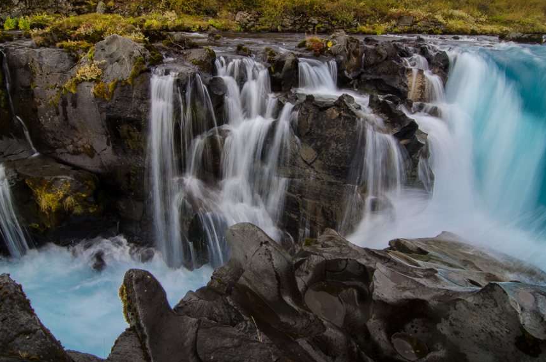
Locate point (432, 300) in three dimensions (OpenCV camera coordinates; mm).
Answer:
(2072, 1564, 3952)

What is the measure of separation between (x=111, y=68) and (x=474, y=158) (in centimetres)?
1180

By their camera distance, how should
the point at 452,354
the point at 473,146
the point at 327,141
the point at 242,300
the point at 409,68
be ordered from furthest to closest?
the point at 409,68 > the point at 473,146 > the point at 327,141 > the point at 242,300 > the point at 452,354

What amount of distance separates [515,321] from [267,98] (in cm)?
819

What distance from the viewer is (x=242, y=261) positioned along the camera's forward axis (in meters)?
5.40

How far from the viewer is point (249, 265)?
5185 mm

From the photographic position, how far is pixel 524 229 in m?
8.41

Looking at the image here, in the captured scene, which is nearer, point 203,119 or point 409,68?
point 203,119

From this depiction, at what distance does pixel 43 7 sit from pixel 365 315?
2885cm

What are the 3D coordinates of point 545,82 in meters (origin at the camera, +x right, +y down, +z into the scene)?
(9.34, -3.38, 10.75)

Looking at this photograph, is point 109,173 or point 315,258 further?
point 109,173

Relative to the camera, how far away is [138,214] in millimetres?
9322

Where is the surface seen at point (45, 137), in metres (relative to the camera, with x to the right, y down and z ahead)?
(-7.39, -1.40, 9.17)

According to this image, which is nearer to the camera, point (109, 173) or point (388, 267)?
point (388, 267)

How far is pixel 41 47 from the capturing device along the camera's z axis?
32.3ft

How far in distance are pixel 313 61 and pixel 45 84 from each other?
9203 mm

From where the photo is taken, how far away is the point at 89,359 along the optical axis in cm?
337

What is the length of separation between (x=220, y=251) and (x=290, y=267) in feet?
13.7

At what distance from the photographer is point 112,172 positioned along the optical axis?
9155mm

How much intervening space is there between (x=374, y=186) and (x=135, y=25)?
15.8m

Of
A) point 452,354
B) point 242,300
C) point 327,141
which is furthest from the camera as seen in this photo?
point 327,141

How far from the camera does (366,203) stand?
8458mm

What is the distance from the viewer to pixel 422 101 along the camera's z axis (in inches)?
477
